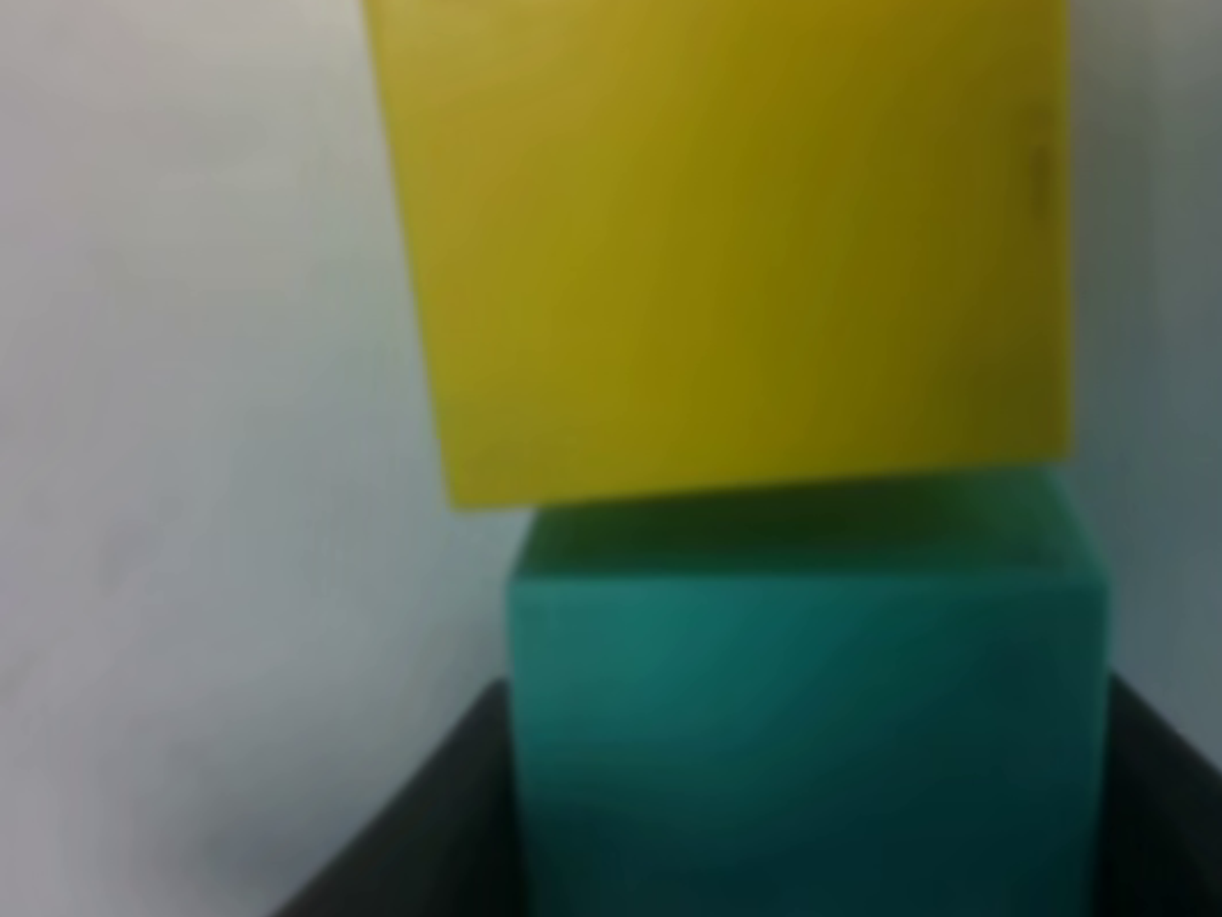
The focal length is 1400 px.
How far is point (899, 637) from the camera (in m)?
0.106
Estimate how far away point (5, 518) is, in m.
0.134
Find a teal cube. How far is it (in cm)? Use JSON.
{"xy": [805, 734], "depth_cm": 10.8}
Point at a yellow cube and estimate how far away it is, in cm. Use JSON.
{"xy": [724, 162], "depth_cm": 9.4}
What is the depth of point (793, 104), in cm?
9.3
